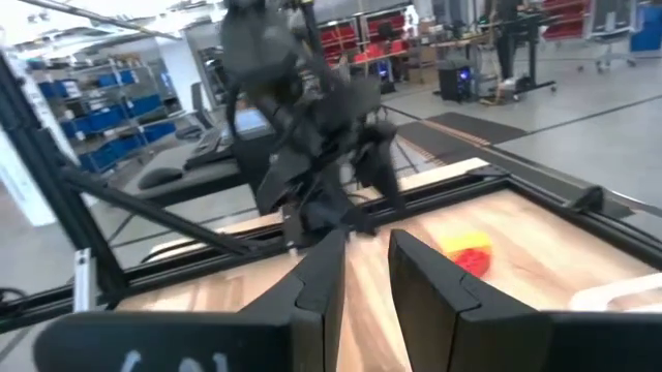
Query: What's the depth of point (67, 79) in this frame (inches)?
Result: 161.9 inches
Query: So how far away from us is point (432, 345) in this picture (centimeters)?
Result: 7.2 centimeters
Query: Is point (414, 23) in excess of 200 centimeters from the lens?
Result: Yes
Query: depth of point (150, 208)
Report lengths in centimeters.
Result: 52.9 centimeters
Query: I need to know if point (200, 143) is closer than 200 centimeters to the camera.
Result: Yes
